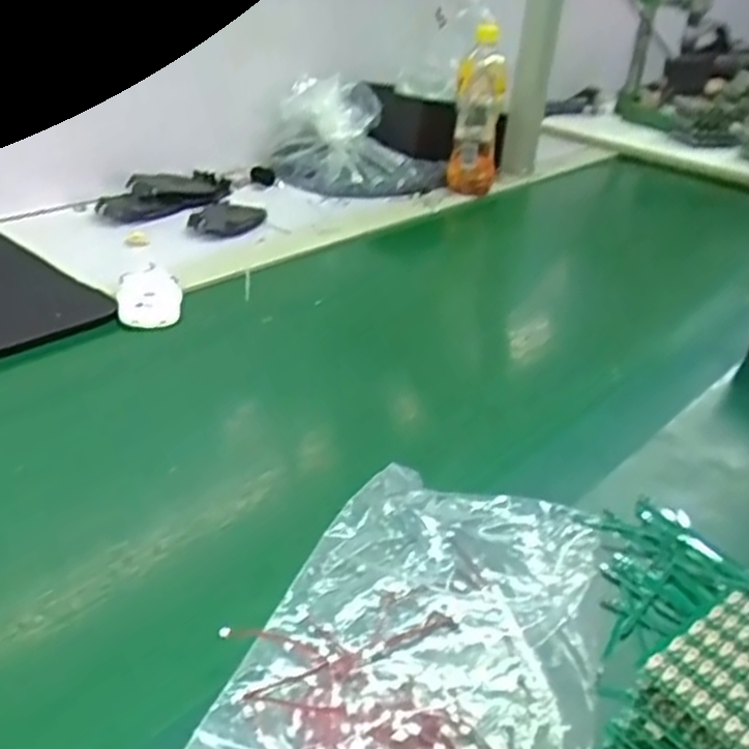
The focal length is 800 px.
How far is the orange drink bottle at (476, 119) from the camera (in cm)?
109.0
